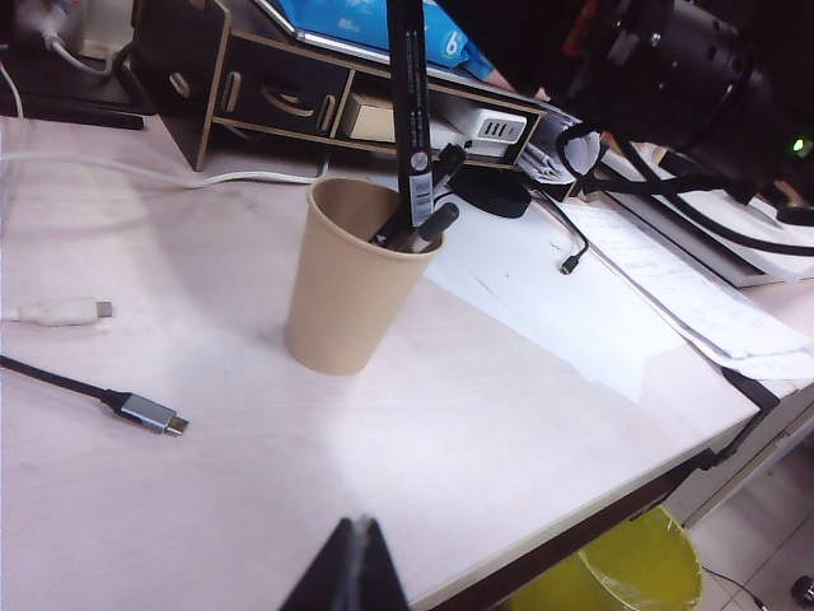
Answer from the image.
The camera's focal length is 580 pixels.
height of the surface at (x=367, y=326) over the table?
about 4.1 centimeters
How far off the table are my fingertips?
about 13.7 centimeters
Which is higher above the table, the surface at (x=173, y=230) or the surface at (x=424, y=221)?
the surface at (x=424, y=221)
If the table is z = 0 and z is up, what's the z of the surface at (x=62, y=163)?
about 0.0 centimeters
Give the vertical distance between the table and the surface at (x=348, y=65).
about 10.5 centimeters
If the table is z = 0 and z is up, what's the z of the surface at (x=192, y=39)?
about 8.1 centimeters
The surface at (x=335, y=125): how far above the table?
about 5.3 centimeters
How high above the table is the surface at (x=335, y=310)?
about 4.5 centimeters
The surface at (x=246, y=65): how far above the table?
about 8.7 centimeters
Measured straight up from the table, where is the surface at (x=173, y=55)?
about 5.6 centimeters
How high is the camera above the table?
about 22.0 centimeters
